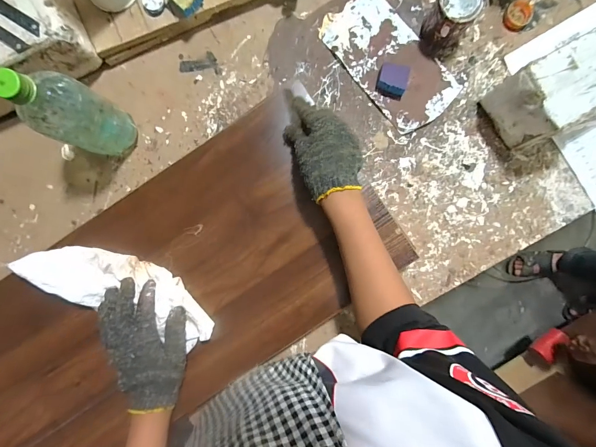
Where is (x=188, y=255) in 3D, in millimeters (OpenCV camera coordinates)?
(-162, 47, 462)

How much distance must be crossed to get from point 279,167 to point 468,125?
0.33 m

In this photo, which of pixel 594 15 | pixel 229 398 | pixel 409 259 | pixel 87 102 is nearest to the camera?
pixel 229 398

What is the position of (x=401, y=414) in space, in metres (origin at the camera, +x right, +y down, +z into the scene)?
(0.073, 0.134, 0.219)

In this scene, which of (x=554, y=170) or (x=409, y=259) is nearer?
(x=409, y=259)

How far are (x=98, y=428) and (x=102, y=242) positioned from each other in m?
0.28

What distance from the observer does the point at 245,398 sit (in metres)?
0.31

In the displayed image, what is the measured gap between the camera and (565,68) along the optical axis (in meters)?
0.41

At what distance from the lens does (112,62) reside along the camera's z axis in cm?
49.7

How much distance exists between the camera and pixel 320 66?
0.52 metres

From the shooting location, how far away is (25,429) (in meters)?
0.47

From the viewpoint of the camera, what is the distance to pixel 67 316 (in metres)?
0.46

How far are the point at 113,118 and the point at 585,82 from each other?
2.111 ft

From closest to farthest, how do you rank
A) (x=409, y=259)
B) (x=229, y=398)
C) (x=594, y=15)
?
(x=229, y=398) → (x=409, y=259) → (x=594, y=15)

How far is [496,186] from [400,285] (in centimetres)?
27.1

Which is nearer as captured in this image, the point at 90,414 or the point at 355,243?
the point at 355,243

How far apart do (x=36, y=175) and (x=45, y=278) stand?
193 millimetres

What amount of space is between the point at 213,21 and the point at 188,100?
133mm

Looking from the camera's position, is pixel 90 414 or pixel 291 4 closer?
pixel 90 414

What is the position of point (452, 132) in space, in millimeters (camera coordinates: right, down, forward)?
(255, -150, 517)

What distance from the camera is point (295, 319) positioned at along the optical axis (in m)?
0.47

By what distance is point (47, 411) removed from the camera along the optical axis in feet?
1.54

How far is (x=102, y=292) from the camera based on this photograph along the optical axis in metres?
0.45
